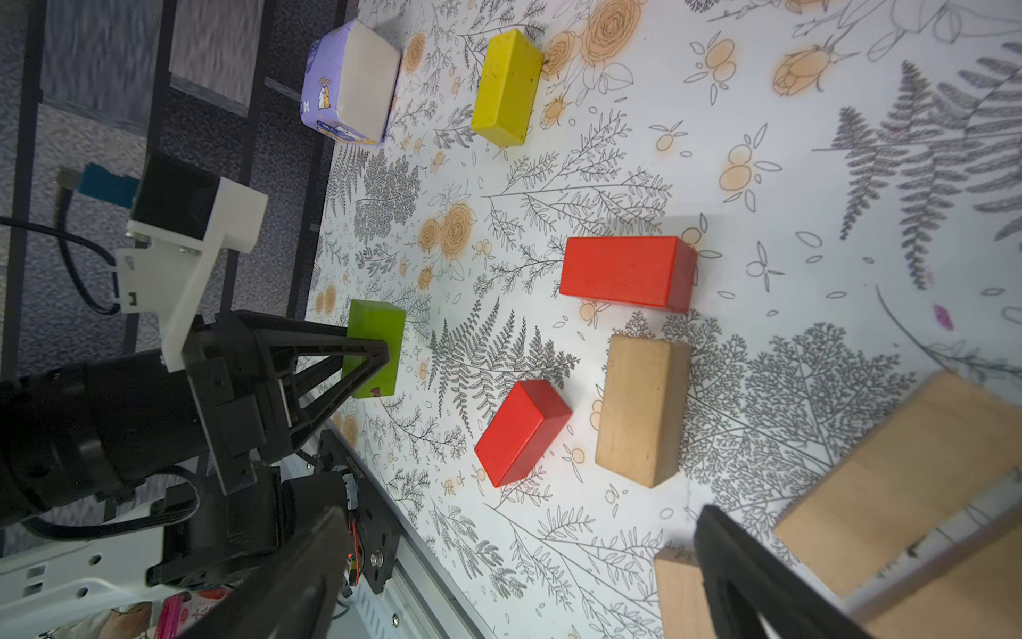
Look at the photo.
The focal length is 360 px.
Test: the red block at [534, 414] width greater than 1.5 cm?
Yes
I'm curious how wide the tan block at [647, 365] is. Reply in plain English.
The breadth of the tan block at [647, 365] is about 4 cm.
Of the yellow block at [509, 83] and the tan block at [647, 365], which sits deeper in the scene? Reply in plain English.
Of the yellow block at [509, 83] and the tan block at [647, 365], the one with the larger depth is the yellow block.
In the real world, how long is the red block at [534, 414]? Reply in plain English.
Taking its longest dimension, the red block at [534, 414] measures about 6 cm.
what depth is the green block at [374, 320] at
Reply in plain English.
The picture puts the green block at [374, 320] at a depth of 24 cm.
